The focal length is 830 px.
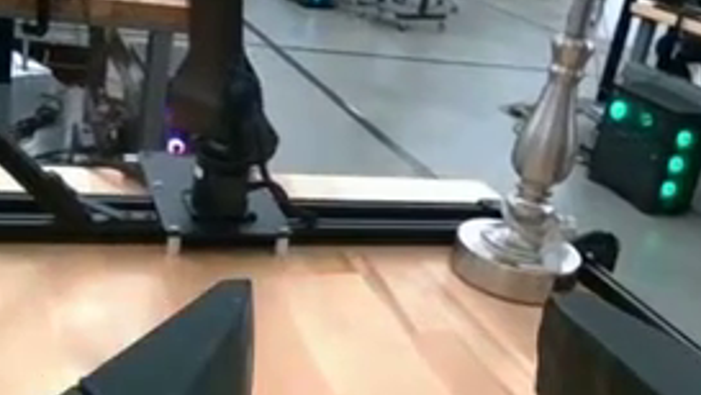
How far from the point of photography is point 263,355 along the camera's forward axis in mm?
648

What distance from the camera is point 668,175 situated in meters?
3.68

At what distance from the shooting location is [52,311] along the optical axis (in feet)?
2.13

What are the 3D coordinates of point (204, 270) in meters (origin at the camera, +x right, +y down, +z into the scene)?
(-0.134, 0.066, 0.758)

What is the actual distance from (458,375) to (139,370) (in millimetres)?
616

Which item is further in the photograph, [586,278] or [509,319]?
[586,278]

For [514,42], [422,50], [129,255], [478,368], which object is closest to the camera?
[478,368]

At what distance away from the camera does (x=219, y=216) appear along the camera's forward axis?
31.95 inches

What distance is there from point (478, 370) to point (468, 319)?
0.267 feet

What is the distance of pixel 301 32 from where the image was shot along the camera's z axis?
5.71m

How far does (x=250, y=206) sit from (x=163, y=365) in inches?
30.32

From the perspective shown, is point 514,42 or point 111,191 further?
point 514,42

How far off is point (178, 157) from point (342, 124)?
314.0cm

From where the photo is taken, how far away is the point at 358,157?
11.987 ft

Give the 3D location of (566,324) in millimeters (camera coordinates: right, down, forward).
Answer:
(24, 14, 95)

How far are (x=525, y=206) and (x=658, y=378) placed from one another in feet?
2.51

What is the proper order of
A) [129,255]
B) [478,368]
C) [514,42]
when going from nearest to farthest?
[478,368]
[129,255]
[514,42]

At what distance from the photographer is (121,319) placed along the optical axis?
65.7 cm

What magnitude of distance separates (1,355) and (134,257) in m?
0.19

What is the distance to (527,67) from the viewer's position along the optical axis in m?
5.78

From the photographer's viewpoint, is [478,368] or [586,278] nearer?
[478,368]

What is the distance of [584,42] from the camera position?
776 millimetres

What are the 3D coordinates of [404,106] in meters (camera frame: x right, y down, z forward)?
(0.286, -0.494, 4.496)
